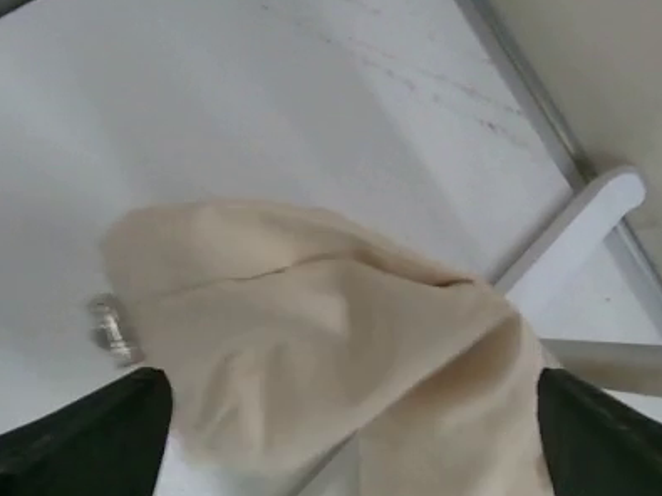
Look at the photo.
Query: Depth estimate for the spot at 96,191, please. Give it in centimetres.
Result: 34.8
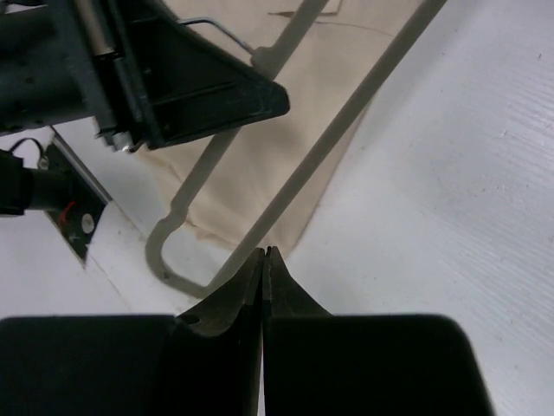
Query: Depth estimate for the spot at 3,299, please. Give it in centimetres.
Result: 68.6
